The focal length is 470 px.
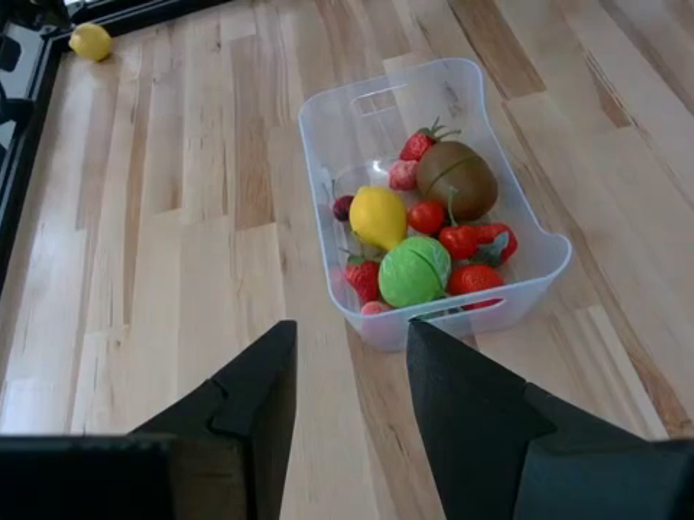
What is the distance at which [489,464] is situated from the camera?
0.228 feet

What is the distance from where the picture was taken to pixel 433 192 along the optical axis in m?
0.34

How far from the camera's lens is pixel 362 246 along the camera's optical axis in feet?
1.21

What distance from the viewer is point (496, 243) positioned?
12.72 inches

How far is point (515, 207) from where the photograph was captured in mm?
372

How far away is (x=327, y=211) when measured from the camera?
1.289 feet

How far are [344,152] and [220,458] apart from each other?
398 millimetres

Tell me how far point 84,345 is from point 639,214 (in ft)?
1.46

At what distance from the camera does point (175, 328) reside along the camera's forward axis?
1.211ft

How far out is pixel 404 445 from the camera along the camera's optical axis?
0.30 meters

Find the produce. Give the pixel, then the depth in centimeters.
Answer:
[414,270], 30.6 centimeters

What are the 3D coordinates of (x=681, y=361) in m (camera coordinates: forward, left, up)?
(0.299, -0.206, -0.063)

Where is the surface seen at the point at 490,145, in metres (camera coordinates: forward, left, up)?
(0.400, -0.119, 0.096)

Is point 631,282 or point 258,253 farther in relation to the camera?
point 258,253

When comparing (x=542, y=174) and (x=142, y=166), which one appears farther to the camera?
(x=142, y=166)

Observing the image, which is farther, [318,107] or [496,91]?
[496,91]

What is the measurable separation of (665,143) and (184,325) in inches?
16.02

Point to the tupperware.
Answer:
(511, 217)

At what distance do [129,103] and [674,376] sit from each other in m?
0.57
